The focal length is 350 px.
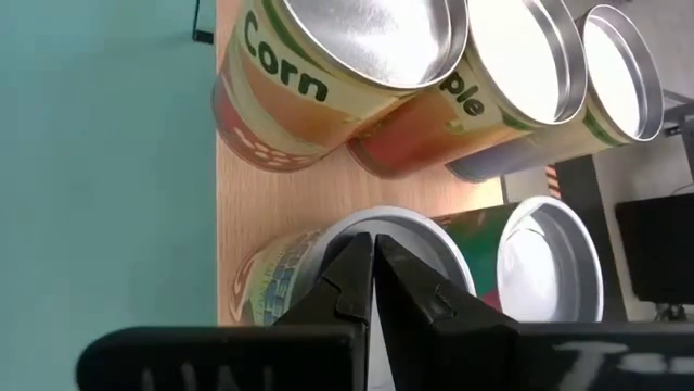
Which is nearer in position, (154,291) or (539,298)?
(539,298)

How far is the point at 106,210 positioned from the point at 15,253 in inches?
2.29

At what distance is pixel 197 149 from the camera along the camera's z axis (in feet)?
0.98

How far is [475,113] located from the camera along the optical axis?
129mm

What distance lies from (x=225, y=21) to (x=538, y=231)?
178mm

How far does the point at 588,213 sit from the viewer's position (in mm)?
2005

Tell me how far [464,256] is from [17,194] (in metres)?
0.29

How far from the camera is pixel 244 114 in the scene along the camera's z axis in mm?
137

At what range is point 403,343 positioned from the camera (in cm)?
7.2

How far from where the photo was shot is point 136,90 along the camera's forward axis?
0.932 ft

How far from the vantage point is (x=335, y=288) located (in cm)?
7.1

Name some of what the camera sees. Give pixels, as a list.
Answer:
- can [324, 261]

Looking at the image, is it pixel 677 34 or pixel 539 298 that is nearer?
pixel 539 298

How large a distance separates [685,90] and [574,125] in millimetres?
3839

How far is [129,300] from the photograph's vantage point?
0.26 m

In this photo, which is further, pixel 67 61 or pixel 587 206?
pixel 587 206

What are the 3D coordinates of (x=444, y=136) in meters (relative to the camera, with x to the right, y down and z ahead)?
(0.042, -0.024, 0.149)

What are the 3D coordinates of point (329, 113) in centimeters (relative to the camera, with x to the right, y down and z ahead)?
(-0.5, -2.5, 11.3)
